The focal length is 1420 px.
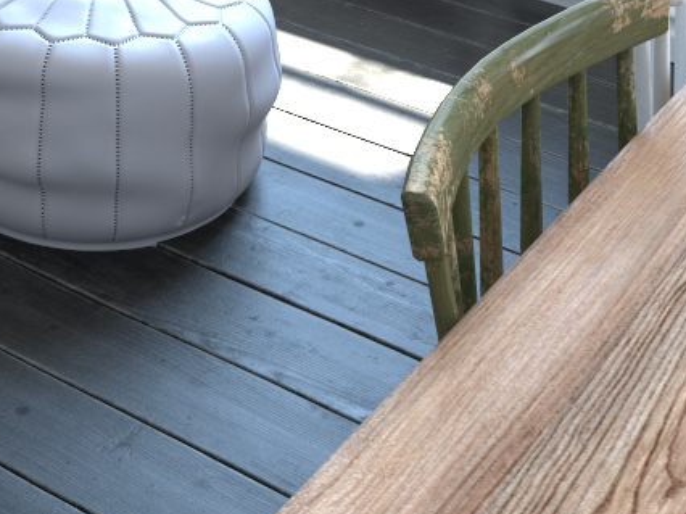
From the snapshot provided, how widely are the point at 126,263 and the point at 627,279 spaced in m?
1.34

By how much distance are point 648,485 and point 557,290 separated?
0.60ft

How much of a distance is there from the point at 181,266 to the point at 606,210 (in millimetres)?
1249

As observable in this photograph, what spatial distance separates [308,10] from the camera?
3112 millimetres

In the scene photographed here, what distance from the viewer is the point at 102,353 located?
2.04 metres

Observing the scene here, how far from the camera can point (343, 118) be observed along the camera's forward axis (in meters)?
2.70

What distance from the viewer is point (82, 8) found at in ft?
6.99

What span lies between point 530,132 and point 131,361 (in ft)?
3.37

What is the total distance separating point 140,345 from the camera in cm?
206

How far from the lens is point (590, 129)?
274 centimetres

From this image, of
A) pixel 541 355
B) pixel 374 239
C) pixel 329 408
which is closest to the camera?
pixel 541 355

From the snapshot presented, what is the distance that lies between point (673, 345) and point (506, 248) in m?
1.43

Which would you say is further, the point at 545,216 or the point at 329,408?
the point at 545,216

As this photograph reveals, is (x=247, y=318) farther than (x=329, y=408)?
Yes

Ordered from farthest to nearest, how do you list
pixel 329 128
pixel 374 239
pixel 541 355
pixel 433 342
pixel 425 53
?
pixel 425 53
pixel 329 128
pixel 374 239
pixel 433 342
pixel 541 355

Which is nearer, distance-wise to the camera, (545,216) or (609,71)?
(545,216)

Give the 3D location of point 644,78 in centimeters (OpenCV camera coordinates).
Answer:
(29, -17, 139)

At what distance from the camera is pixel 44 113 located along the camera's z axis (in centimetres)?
208

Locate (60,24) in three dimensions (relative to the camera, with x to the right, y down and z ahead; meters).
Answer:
(-0.43, -0.35, 2.10)

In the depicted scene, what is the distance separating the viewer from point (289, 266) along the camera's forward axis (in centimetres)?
226

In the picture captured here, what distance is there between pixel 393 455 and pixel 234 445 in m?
1.10

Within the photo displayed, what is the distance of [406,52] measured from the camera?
2968 millimetres

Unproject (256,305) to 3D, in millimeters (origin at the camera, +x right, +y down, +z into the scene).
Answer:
(-131, 71, 2171)
